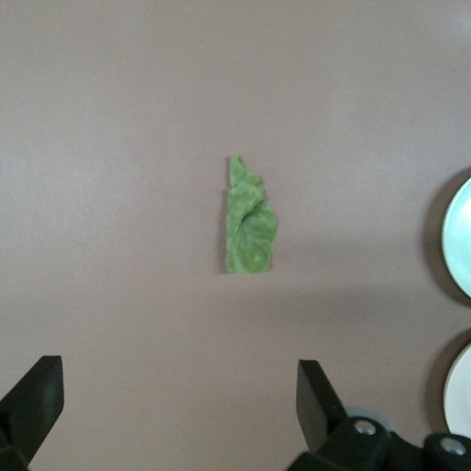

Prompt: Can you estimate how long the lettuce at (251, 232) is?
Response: 5.0 inches.

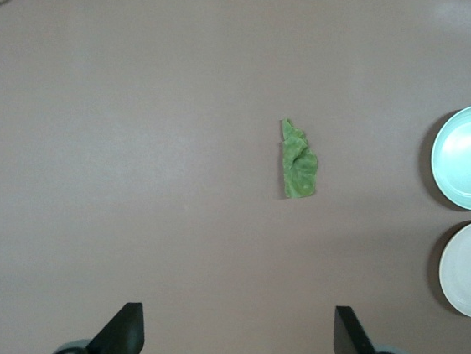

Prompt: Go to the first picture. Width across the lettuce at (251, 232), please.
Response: 2.5 inches.

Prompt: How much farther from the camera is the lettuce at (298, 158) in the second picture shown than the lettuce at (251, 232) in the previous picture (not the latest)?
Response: 4.0 inches.

